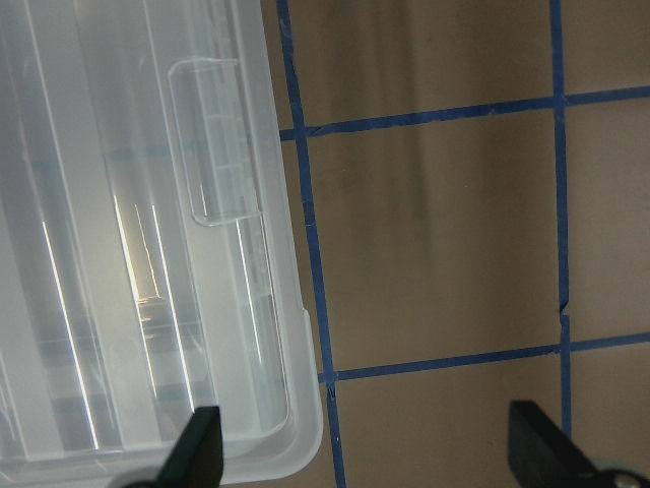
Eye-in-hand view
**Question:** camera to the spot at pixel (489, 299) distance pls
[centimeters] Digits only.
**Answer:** 46.0

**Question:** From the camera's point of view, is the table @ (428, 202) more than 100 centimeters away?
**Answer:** Nope

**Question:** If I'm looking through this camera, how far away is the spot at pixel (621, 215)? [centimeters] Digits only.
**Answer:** 44.8

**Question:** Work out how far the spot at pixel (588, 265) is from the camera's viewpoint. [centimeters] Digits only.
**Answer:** 45.6

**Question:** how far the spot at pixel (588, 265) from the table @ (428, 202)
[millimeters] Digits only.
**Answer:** 171

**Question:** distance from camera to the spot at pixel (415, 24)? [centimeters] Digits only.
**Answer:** 41.1

